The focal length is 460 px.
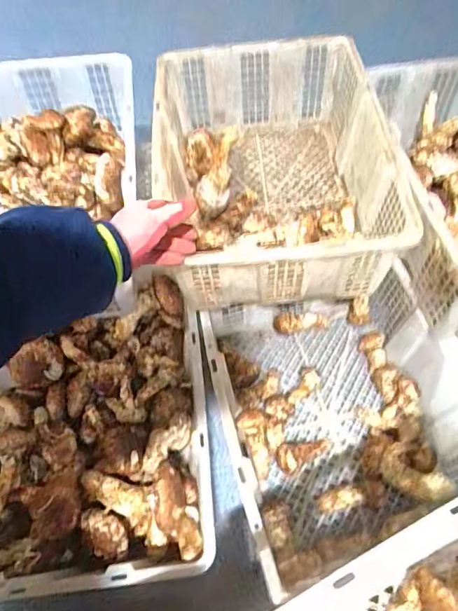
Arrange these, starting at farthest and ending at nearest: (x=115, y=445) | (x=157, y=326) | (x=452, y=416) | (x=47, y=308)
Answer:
(x=157, y=326) → (x=452, y=416) → (x=115, y=445) → (x=47, y=308)

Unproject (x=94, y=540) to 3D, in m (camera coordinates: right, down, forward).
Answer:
(-0.173, 0.304, 0.600)

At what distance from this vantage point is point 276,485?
740 millimetres

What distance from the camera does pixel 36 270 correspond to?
39.4cm

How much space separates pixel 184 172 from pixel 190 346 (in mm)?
312

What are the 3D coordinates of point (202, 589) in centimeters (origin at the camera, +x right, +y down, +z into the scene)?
(-3.9, 41.9, 68.4)

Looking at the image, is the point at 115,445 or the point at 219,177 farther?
the point at 219,177

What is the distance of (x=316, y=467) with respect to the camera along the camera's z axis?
752mm

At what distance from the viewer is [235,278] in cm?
66.1

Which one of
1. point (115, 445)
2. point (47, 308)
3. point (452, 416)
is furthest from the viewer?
point (452, 416)

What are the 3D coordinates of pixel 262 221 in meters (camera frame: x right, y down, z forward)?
(0.056, -0.141, 0.775)

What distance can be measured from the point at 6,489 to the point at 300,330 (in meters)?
0.533

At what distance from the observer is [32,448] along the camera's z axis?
680 millimetres

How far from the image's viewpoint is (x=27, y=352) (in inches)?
26.83

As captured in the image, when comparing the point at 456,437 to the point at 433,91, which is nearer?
the point at 456,437

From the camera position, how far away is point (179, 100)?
90.1 cm

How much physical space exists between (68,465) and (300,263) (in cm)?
42.1

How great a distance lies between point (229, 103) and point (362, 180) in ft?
1.034

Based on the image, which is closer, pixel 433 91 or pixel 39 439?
pixel 39 439

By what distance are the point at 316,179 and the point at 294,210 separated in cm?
8.6

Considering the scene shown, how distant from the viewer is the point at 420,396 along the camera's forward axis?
2.536ft

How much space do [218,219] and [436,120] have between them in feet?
1.503

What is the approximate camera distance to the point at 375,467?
71.6 centimetres
